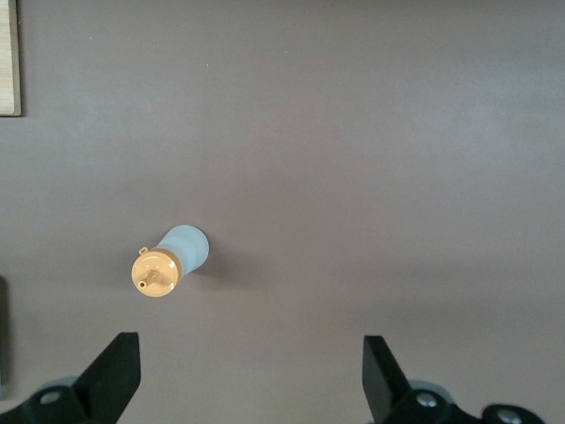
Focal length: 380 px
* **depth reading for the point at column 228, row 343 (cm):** 60.6
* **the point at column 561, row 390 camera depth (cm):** 62.9
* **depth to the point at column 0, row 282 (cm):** 58.6
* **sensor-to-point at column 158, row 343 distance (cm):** 60.3
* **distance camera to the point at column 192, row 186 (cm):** 57.8
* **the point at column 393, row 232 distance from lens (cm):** 59.3
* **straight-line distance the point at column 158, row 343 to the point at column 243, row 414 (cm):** 17.9
